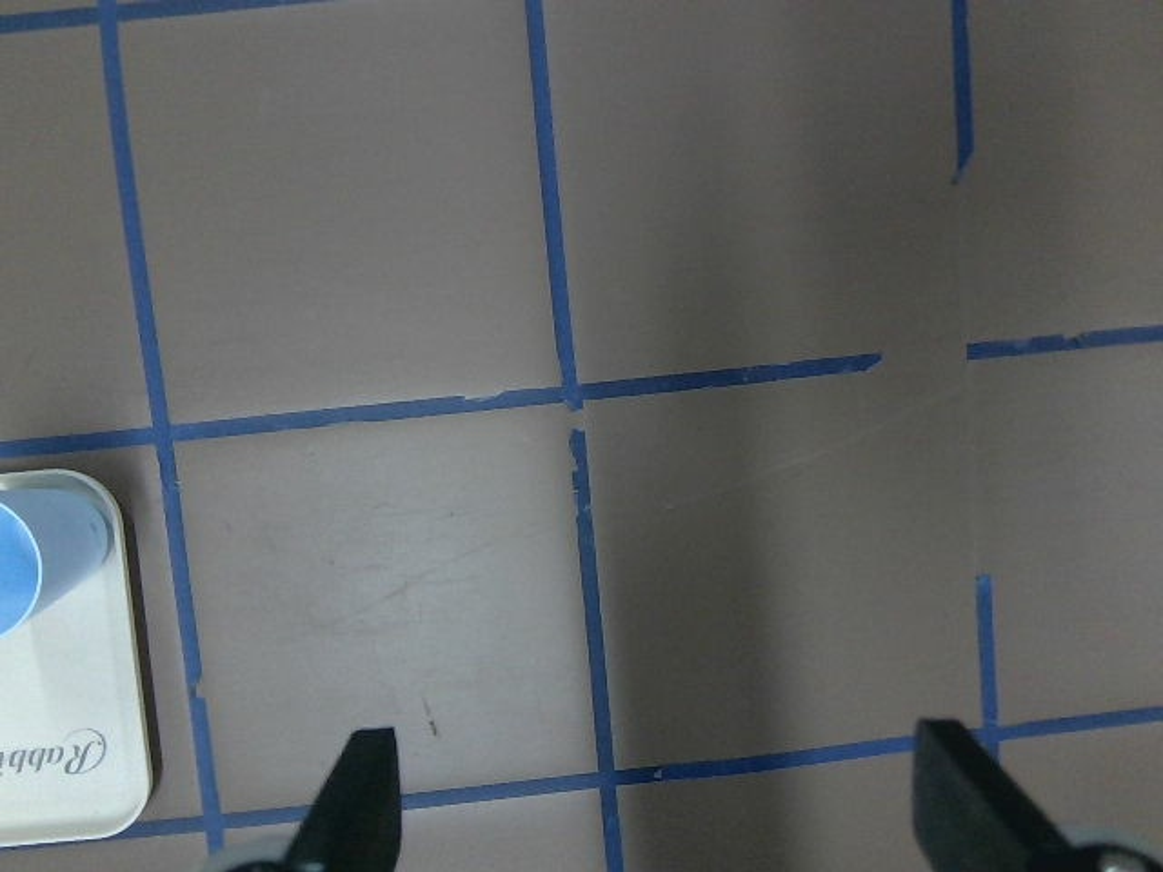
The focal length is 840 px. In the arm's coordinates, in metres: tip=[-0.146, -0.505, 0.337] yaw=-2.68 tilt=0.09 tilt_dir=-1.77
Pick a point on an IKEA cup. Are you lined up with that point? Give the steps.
IKEA cup: pixel (55, 535)
Going straight down, the gripper lands at: (581, 510)
Offset right in the picture ~ -0.274 m
Offset up in the picture ~ 0.001 m
Picture right, in the arm's axes = (cos(yaw), sin(yaw)) = (cos(-2.68), sin(-2.68)) = (-0.895, -0.445)
Picture up, in the arm's axes = (-sin(yaw), cos(yaw)) = (0.445, -0.895)
Move = offset right * picture right + offset up * picture up = -0.274 * (-0.895, -0.445) + 0.001 * (0.445, -0.895) = (0.246, 0.121) m
Target = tip + move = (-0.146, -0.505) + (0.246, 0.121) = (0.100, -0.384) m
Distance to move = sqrt(0.246**2 + 0.121**2) = 0.274 m
Lined up (within 0.02 m)? 0.274 >= 0.02, so no
